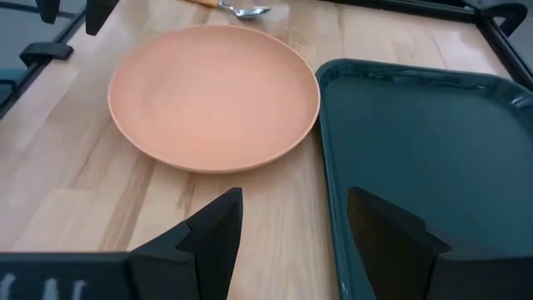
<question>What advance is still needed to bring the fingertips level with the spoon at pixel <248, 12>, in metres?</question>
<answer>0.414 metres.</answer>
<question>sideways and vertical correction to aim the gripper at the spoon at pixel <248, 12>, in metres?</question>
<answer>Left by 0.044 metres and up by 0.113 metres.</answer>
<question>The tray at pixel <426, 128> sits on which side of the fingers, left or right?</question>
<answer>Right.</answer>
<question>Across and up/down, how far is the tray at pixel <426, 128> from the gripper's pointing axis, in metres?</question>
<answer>Right by 0.202 metres and down by 0.044 metres.</answer>
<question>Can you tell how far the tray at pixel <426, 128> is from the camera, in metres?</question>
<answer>0.361 metres.</answer>
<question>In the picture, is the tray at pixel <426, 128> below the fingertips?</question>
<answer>No.</answer>
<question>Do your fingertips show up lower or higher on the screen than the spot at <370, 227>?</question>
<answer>Higher.</answer>
